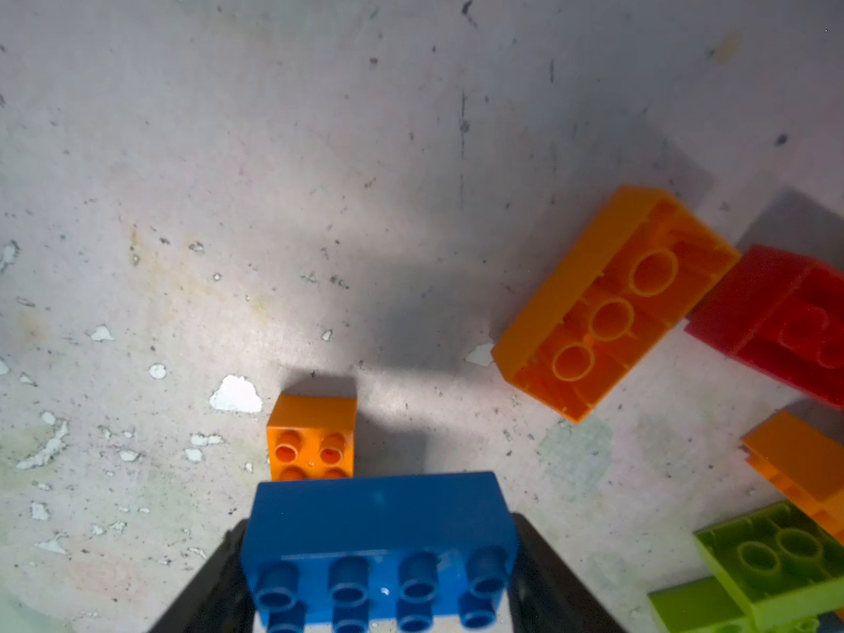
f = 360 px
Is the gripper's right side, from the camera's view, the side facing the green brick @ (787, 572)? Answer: Yes
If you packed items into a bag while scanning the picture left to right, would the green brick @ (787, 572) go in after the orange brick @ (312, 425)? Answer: Yes
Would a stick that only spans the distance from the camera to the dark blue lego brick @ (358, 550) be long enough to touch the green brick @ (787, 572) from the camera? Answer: No
